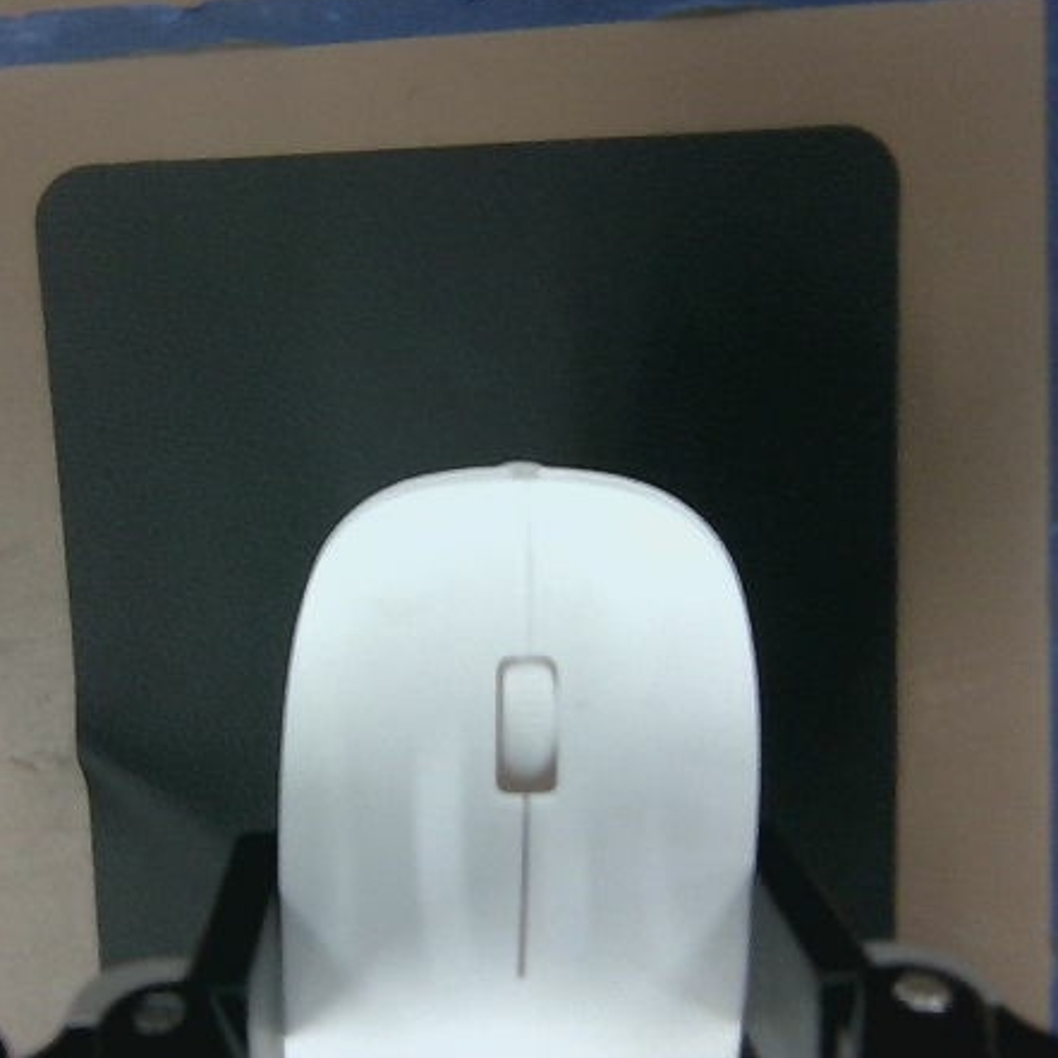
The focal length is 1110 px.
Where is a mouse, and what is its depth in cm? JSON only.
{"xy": [520, 769], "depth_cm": 13.7}
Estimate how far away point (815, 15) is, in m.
0.205
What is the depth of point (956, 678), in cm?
21.8
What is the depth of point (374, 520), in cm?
13.8
